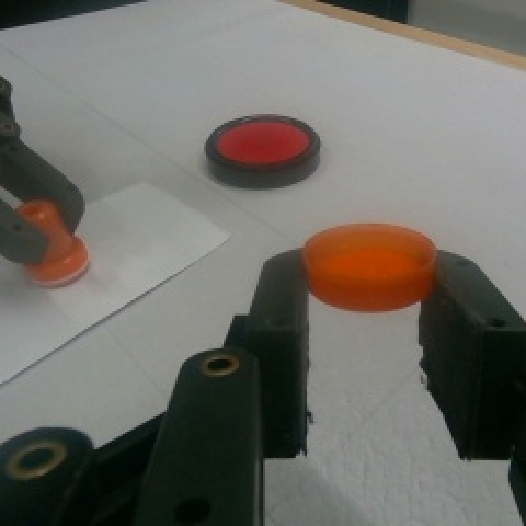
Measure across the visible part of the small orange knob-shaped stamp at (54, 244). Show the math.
Real size ~ 3.5 cm
Edge pixels: (48, 202), (60, 284)
Apparent size = sqrt((60 - 48)**2 + (284 - 202)**2) = 83 px
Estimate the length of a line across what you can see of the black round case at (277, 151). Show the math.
Real size ~ 6.6 cm
Edge pixels: (204, 151), (318, 151)
Apparent size = 318 - 204 = 114 px
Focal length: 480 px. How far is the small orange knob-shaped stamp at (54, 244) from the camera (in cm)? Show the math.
Depth = focal length * real size / apparent size = 480 * 3.5 / 83 = 20.2 cm
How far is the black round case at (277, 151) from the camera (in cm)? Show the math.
Depth = focal length * real size / apparent size = 480 * 6.6 / 114 = 27.8 cm
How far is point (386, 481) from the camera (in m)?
0.148
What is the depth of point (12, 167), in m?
0.204
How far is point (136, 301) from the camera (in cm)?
20.3
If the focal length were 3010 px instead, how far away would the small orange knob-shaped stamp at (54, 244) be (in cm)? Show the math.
Depth = focal length * real size / apparent size = 3010 * 3.5 / 83 = 126.9 cm
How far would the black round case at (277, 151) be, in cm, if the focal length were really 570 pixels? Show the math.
Depth = focal length * real size / apparent size = 570 * 6.6 / 114 = 33.0 cm
